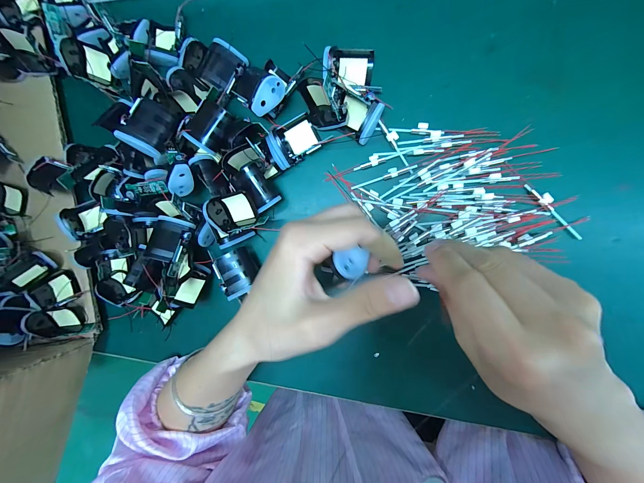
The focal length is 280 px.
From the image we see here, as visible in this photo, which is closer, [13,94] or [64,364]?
[64,364]

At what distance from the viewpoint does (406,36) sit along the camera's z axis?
0.24m

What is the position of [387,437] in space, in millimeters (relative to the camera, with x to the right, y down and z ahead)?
(61, 181, 255)

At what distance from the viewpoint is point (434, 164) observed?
0.24 metres

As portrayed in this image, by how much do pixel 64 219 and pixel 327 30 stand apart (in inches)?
12.81

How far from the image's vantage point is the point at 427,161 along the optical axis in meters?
0.24

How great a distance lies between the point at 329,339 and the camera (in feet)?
0.46

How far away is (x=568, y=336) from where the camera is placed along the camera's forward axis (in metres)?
0.12

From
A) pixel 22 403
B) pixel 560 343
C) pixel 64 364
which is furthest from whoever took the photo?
pixel 64 364

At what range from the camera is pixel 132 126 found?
9.24 inches

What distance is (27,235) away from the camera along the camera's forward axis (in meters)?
0.32

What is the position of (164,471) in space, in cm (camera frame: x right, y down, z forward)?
(-12.6, 18.4, 22.0)

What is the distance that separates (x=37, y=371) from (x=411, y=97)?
1.382 feet

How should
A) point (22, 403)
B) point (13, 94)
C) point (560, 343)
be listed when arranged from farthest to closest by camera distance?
1. point (13, 94)
2. point (22, 403)
3. point (560, 343)

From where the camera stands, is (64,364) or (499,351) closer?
(499,351)

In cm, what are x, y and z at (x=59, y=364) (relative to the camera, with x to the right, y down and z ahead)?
(-25.7, 12.0, 26.9)

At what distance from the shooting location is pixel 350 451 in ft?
0.78

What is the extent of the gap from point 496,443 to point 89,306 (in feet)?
1.39

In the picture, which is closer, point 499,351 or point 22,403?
point 499,351

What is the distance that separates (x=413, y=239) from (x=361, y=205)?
0.06 meters

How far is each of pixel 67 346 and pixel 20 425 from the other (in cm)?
7.1

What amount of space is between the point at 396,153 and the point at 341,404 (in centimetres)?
25.9

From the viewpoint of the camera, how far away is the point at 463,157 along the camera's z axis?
23.7 centimetres
